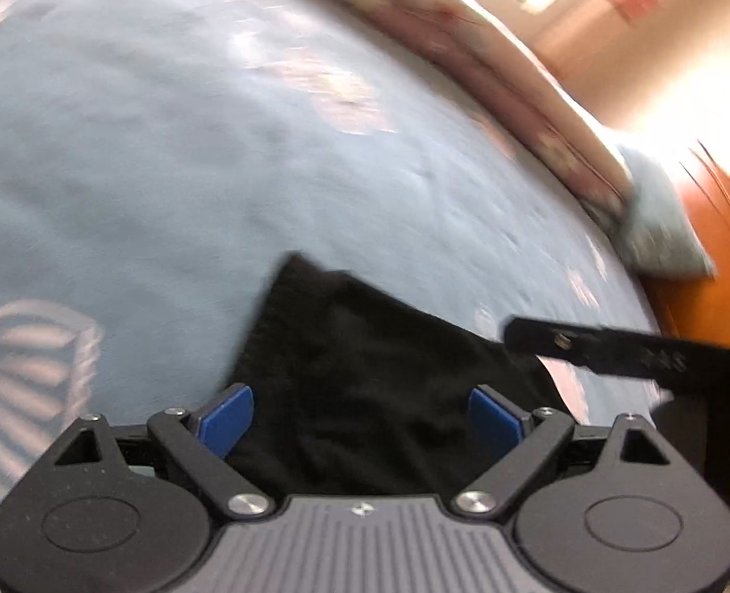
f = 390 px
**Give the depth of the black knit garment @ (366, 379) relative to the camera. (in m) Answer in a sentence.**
The black knit garment @ (366, 379) is at a depth of 0.245 m.

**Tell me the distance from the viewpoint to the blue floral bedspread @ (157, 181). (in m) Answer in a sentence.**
The blue floral bedspread @ (157, 181) is at a depth of 0.231 m.

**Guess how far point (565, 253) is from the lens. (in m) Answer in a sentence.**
The range from the camera to point (565, 253) is 0.678 m.

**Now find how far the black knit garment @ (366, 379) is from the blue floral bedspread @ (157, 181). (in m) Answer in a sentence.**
A straight line from the blue floral bedspread @ (157, 181) to the black knit garment @ (366, 379) would be 0.195 m long.

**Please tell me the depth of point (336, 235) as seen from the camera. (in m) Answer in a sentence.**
The z-distance from the camera to point (336, 235) is 0.313 m.

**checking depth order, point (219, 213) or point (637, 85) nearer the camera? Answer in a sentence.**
Of point (219, 213) and point (637, 85), the shallower in depth is point (219, 213).

